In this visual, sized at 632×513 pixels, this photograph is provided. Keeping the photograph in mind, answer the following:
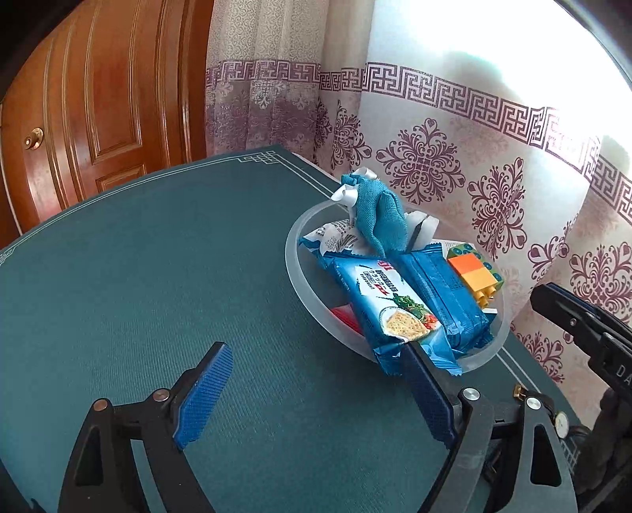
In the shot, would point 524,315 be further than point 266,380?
Yes

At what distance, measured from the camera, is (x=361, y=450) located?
124mm

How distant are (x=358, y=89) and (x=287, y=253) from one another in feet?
1.147

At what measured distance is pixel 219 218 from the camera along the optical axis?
0.279 m

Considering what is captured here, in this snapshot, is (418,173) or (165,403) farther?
(418,173)

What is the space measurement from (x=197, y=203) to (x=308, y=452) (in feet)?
1.047

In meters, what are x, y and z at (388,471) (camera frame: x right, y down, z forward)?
(0.045, 0.123, 0.113)

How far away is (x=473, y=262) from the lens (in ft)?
0.579

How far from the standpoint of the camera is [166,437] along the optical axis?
49 mm

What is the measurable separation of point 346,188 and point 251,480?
208mm

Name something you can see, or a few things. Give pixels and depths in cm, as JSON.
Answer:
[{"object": "table", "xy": [138, 276], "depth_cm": 19.9}, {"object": "bowl", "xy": [294, 272], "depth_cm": 18.1}, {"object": "blue cloth", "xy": [375, 213], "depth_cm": 17.2}]

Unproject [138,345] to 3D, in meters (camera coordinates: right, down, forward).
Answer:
(-0.145, 0.055, 0.152)

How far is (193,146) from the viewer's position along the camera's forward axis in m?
0.667

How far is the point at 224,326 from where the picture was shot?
0.587 ft

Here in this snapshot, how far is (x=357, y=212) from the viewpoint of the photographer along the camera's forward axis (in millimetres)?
176

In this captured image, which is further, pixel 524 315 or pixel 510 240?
pixel 524 315

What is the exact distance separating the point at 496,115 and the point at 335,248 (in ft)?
0.929

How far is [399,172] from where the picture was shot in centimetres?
32.9
